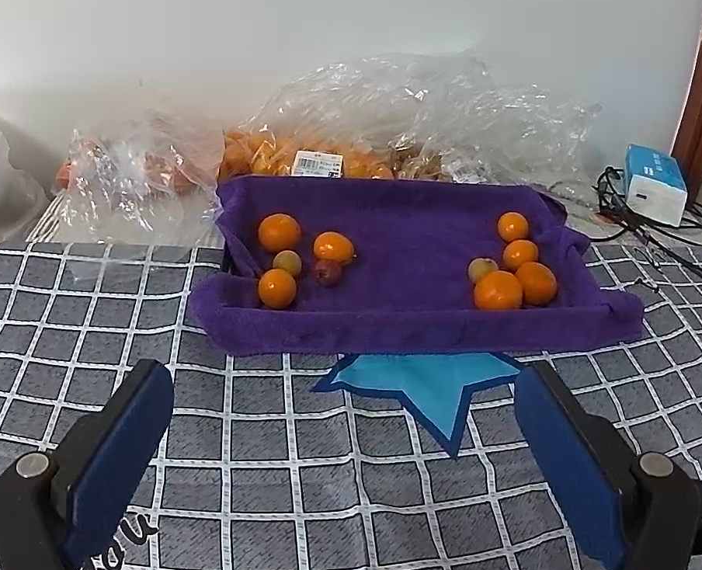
Q: Is the spot at 196,30 less than 1000 mm from the camera? Format: JSON
A: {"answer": true}
Q: What's the distance from my viewpoint to the spot at 414,254 (millimeters)? Format: JSON
A: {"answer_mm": 457}
Q: Compute the depth of the spot at 627,157 in camera coordinates. Use millimeters. Format: JSON
A: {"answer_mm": 632}
